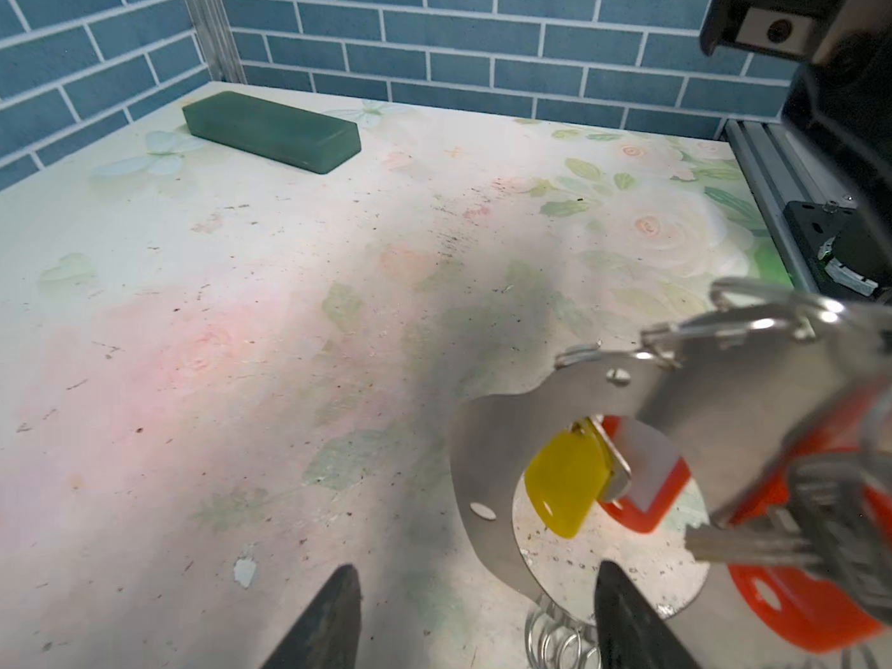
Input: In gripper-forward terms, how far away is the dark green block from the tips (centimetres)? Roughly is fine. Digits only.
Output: 40
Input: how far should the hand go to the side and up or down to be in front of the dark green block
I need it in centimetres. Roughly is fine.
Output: 16 to the left and 6 up
